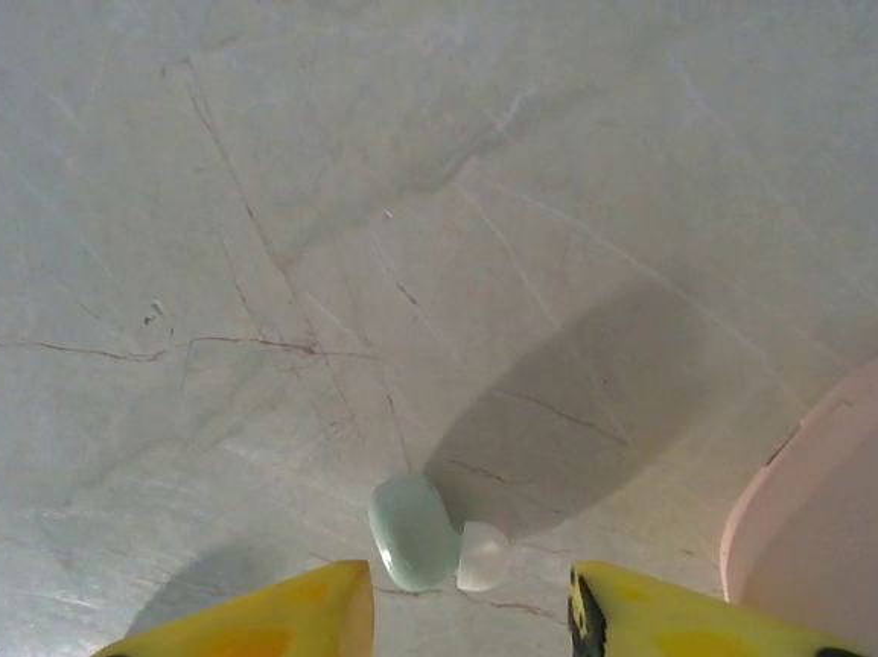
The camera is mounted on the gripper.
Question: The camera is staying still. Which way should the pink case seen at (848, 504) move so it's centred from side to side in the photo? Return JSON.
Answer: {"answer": "left"}

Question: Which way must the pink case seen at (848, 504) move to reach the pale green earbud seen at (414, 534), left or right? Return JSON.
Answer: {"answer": "left"}

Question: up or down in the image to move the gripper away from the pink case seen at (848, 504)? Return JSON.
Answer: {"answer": "down"}

